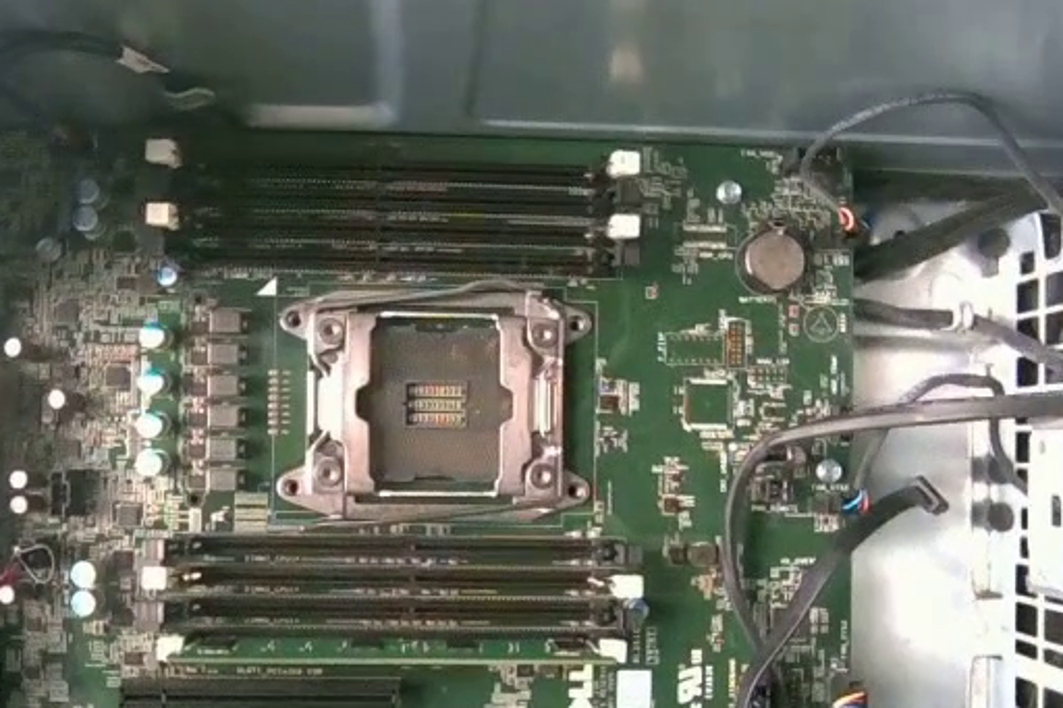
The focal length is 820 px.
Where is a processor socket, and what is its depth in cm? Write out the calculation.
Position in the image: (434, 387)
Endpoints: (311, 402), (564, 405)
Size in the image = sqrt((564 - 311)^2 + (405 - 402)^2) = 253 px
Real size: about 8.3 cm
Distance = focal length * real size / size in the image = 820 * 8.3 / 253 = 26.9 cm
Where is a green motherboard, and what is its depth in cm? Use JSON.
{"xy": [383, 420], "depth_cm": 27.2}
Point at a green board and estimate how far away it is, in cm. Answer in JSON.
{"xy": [692, 366], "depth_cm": 27.9}
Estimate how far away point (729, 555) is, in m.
0.267
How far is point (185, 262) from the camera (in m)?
0.271
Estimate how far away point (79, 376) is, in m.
0.271
